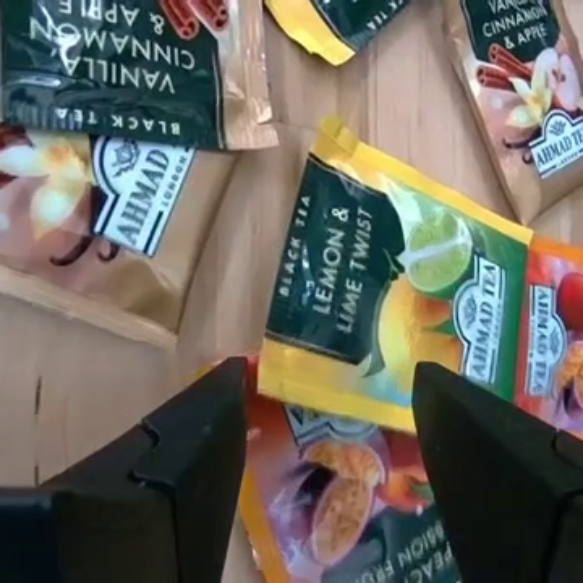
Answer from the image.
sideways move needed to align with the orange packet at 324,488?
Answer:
Left by 0.3 centimetres.
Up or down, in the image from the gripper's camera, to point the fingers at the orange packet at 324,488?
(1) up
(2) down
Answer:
2
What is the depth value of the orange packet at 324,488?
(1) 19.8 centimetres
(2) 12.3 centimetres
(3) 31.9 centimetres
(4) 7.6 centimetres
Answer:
2
